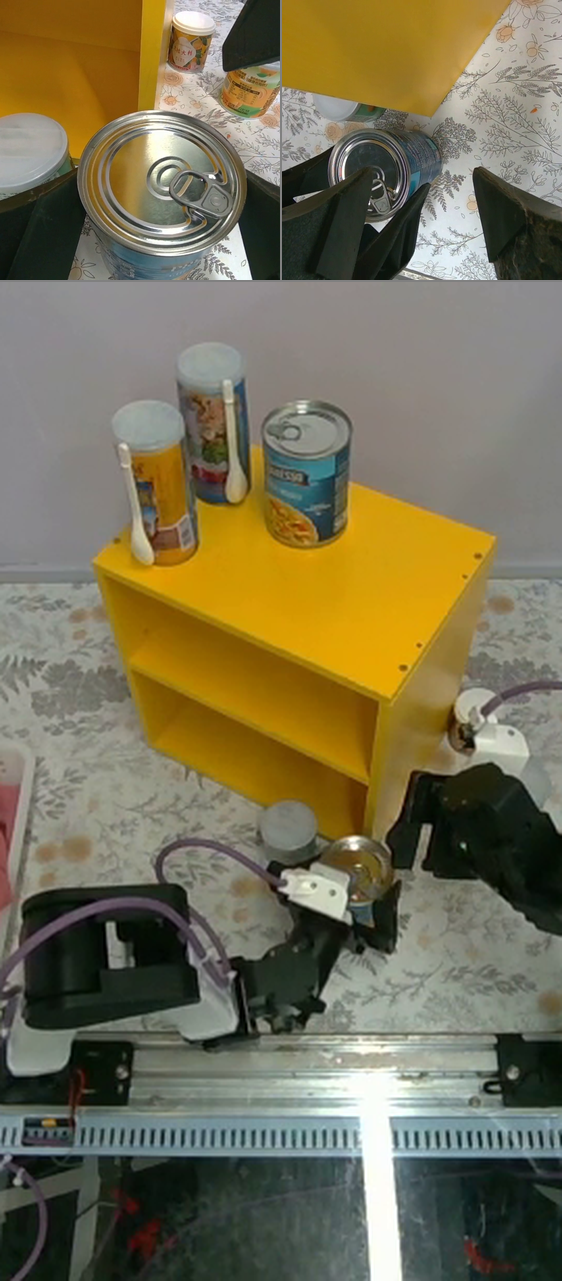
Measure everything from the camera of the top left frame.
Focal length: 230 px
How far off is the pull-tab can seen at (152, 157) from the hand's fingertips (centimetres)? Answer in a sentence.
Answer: It measures 3.0 cm.
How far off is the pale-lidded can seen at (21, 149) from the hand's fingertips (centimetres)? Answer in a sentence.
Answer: It measures 10.1 cm.
